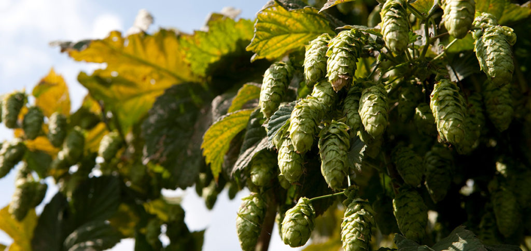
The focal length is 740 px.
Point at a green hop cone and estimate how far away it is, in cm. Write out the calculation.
Pixel: (494, 50)
Edges: (486, 15), (503, 85)
Span in pixels = sqrt((503 - 486)**2 + (85 - 15)**2) = 72 px
Real span ~ 4.3 cm
Distance from the camera = focal length * real span / span in pixels = 740 * 4.3 / 72 = 44.2 cm
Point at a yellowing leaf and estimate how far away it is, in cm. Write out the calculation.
Pixel: (286, 30)
Edges: (247, 47), (326, 18)
Span in pixels = sqrt((326 - 247)**2 + (47 - 18)**2) = 84 px
Real span ~ 6.2 cm
Distance from the camera = focal length * real span / span in pixels = 740 * 6.2 / 84 = 54.6 cm
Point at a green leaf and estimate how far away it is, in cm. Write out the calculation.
Pixel: (178, 131)
Edges: (176, 186), (182, 84)
Span in pixels = sqrt((182 - 176)**2 + (186 - 84)**2) = 102 px
Real span ~ 9.6 cm
Distance from the camera = focal length * real span / span in pixels = 740 * 9.6 / 102 = 69.6 cm
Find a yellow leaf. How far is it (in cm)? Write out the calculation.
Pixel: (52, 94)
Edges: (50, 69), (57, 111)
Span in pixels = sqrt((57 - 50)**2 + (111 - 69)**2) = 43 px
Real span ~ 4.7 cm
Distance from the camera = focal length * real span / span in pixels = 740 * 4.7 / 43 = 80.9 cm
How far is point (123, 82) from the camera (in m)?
0.781
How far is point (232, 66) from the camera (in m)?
0.685
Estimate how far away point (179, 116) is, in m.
0.697
